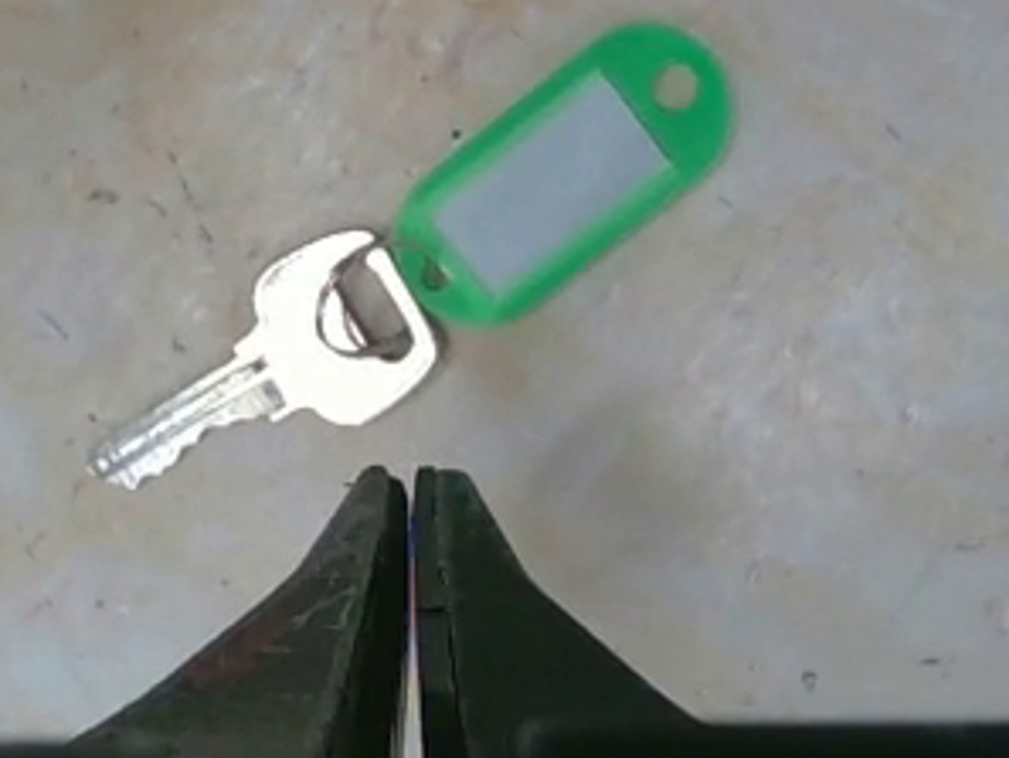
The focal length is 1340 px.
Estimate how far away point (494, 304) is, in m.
0.178
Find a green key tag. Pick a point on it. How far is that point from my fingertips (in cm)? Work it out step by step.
Where the fingertips would meet: pixel (418, 491), depth ~ 14.9 cm
Green key tag: pixel (623, 130), depth ~ 17.2 cm
Ahead = object depth - fingertip depth = 17.2 - 14.9 = 2.3 cm
Right of the fingertips ~ 2.6 cm
Down from the fingertips ~ -4.3 cm
Distance = sqrt(ahead**2 + right**2 + down**2) = sqrt(2.3**2 + 2.6**2 + (-4.3)**2) = 5.5 cm
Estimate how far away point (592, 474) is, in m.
0.182
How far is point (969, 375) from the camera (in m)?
0.175
